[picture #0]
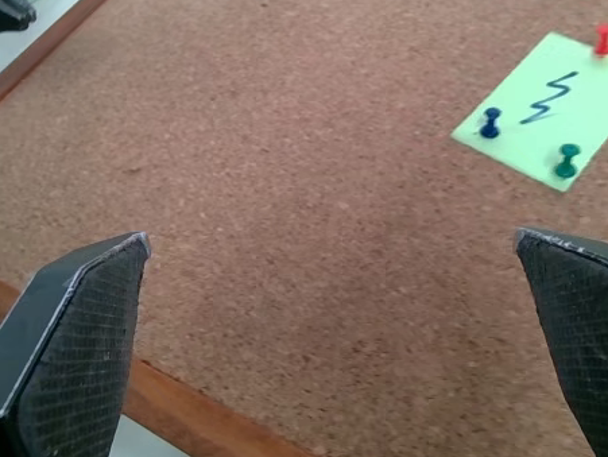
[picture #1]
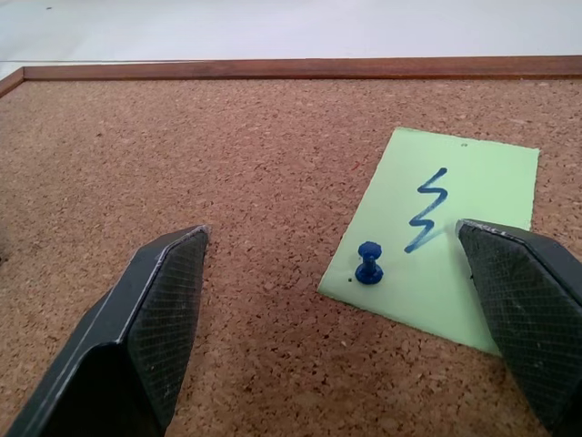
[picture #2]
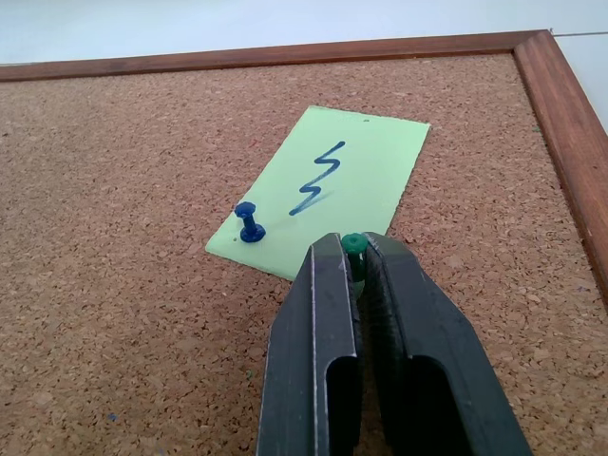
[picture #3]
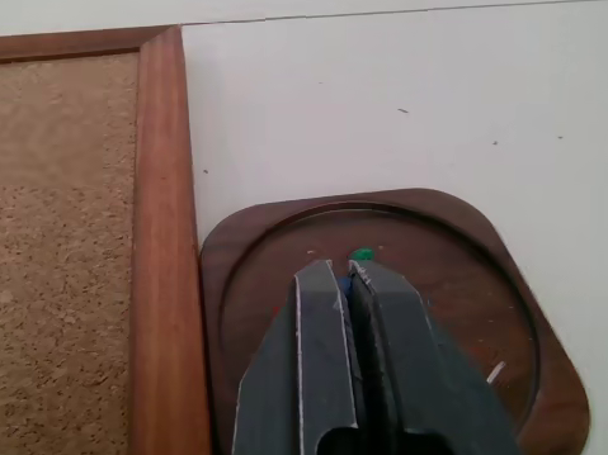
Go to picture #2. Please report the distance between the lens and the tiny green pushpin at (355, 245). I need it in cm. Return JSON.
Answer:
{"estimate_cm": 9.6}
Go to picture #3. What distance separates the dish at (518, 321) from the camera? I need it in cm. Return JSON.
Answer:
{"estimate_cm": 14.0}
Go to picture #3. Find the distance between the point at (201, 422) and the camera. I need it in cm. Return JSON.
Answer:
{"estimate_cm": 11.0}
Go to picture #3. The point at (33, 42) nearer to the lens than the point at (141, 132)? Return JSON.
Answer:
{"estimate": false}
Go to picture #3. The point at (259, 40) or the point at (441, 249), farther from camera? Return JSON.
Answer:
{"estimate": "point at (259, 40)"}
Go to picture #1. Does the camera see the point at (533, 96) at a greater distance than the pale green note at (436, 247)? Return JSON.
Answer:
{"estimate": true}
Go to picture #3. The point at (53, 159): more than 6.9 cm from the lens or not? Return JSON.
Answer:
{"estimate": true}
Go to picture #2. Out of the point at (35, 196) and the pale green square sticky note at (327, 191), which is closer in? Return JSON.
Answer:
{"estimate": "pale green square sticky note at (327, 191)"}
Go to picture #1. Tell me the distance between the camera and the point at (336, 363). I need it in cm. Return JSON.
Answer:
{"estimate_cm": 9.2}
